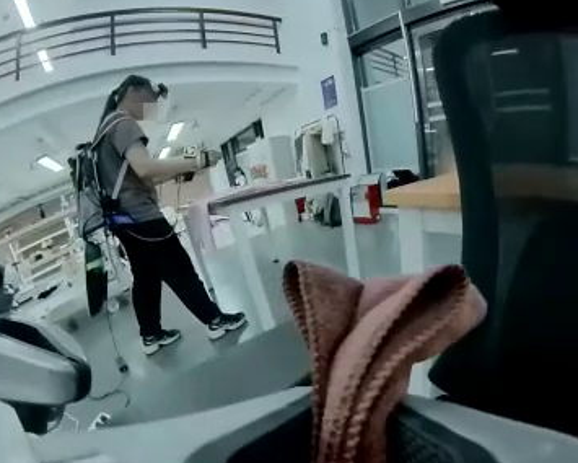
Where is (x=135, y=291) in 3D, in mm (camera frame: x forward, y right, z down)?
(1431, -946, 330)

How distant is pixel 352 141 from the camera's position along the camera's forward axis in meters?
3.294

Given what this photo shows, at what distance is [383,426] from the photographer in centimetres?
6.7

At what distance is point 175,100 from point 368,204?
11.084 ft

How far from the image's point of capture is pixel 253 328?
4.727 feet

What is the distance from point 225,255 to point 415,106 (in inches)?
117.41

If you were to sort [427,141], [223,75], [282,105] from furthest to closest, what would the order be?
1. [282,105]
2. [223,75]
3. [427,141]

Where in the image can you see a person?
[135,206]

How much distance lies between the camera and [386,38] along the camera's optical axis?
269.5 centimetres

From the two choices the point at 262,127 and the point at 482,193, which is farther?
the point at 262,127

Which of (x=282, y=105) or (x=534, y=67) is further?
(x=282, y=105)

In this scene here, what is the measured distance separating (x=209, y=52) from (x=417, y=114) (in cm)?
283.3

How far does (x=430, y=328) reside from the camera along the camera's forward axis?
0.236ft

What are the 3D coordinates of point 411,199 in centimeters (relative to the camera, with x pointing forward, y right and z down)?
(37.1, 19.6, -5.7)

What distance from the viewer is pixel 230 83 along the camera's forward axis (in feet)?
11.616

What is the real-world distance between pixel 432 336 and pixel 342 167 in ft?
11.541

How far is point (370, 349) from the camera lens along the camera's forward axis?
7.2cm

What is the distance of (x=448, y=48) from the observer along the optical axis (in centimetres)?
24.1

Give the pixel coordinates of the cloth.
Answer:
(362, 370)
